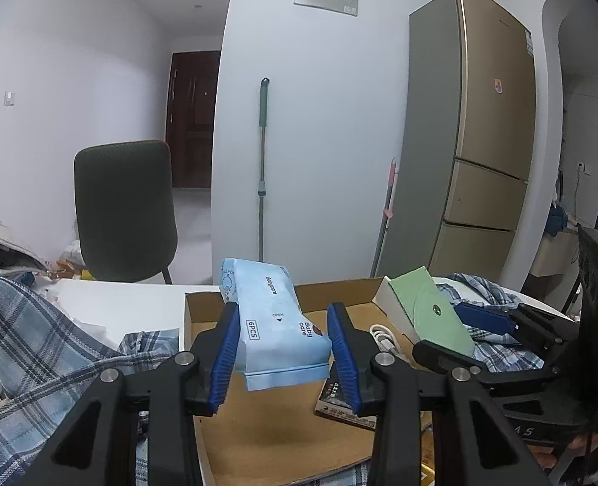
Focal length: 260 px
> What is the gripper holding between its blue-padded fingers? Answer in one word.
Packet
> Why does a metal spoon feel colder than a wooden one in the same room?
Metal conducts heat away from your hand faster than wood does.
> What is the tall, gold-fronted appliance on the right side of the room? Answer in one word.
Fridge
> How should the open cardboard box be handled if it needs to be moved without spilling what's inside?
Keep it level and support the base
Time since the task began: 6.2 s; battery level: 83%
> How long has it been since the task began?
It has been 6.2 seconds since the task began.
> From the camera, how far is the spot at (138,158)? Don't use digits.
sixty-eight centimetres
